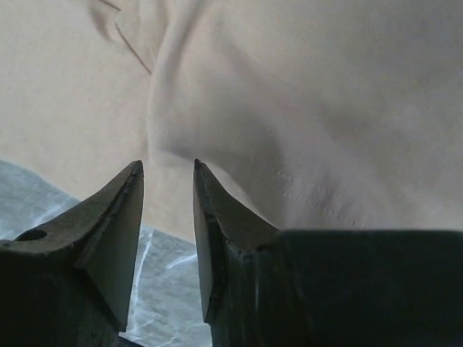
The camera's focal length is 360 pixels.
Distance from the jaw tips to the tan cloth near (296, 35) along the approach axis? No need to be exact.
The approach depth from the fingertips to the tan cloth near (296, 35) is about 41 millimeters.
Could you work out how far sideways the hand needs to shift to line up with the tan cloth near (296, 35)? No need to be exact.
The TCP must translate sideways to align with the tan cloth near (296, 35), by 53 millimeters right.
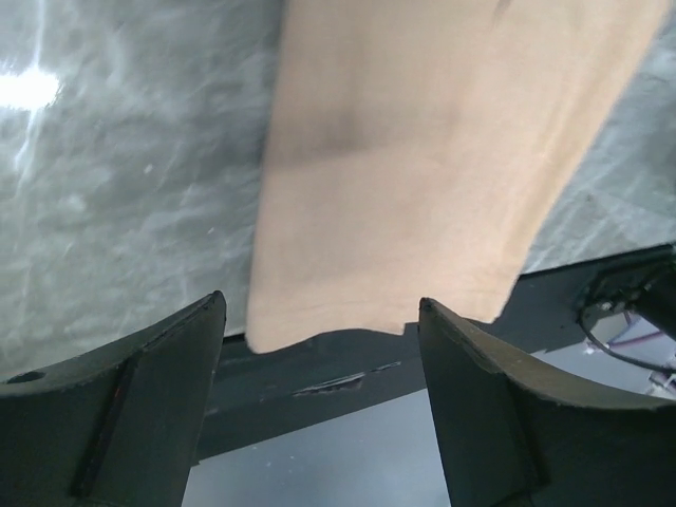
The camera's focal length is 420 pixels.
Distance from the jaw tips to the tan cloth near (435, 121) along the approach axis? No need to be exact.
The approach depth from the fingertips to the tan cloth near (435, 121) is about 126 millimeters.
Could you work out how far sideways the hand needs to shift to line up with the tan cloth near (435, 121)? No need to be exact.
The TCP must translate sideways to align with the tan cloth near (435, 121), by 60 millimeters right.
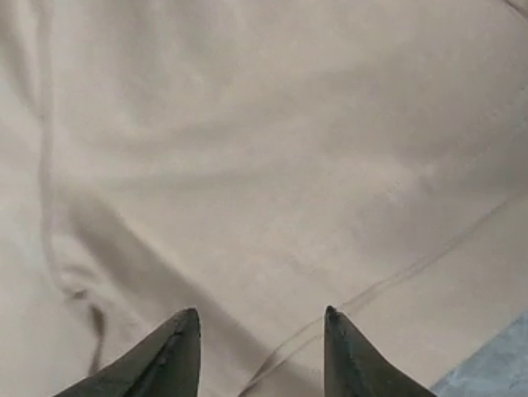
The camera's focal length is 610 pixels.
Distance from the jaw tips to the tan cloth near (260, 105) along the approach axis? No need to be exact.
The approach depth from the fingertips to the tan cloth near (260, 105) is about 88 millimeters.
